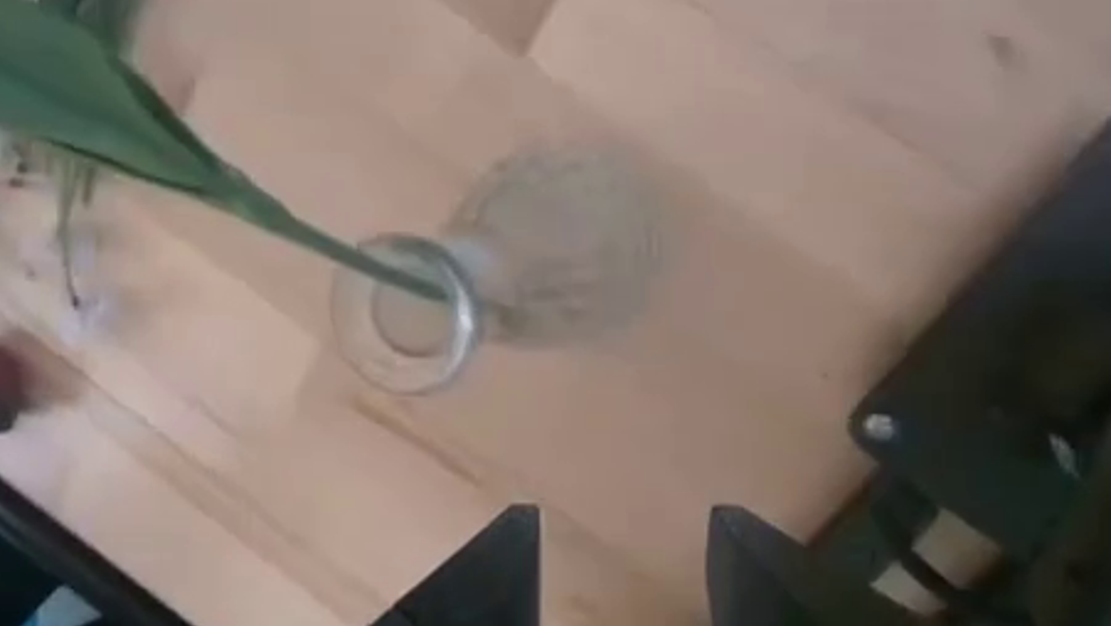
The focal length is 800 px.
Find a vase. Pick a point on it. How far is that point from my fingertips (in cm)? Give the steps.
Where the fingertips would meet: pixel (623, 530), depth ≈ 10.9 cm
Vase: pixel (538, 264), depth ≈ 30.4 cm
Forward = object depth - fingertip depth = 30.4 - 10.9 = 19.5 cm
Right of the fingertips ≈ -1.4 cm
Down from the fingertips ≈ -6.8 cm
Straight-line distance = sqrt(forward^2 + right^2 + down^2) = sqrt(19.5^2 + (-1.4)^2 + (-6.8)^2) = 20.7 cm
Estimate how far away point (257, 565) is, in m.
0.395
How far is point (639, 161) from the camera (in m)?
0.282
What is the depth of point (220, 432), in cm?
37.5
